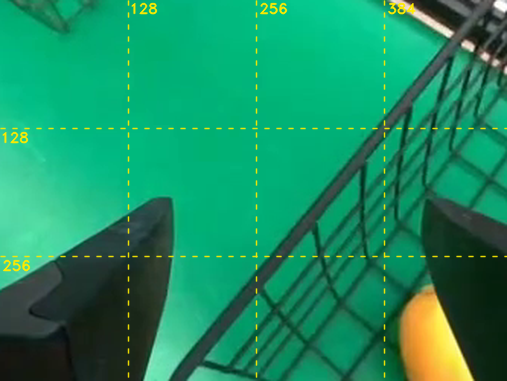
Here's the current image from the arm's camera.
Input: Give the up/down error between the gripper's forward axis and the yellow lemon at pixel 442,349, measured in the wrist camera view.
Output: 110 millimeters down
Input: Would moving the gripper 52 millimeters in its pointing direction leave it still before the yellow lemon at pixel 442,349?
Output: yes
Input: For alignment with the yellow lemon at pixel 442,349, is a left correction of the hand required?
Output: no
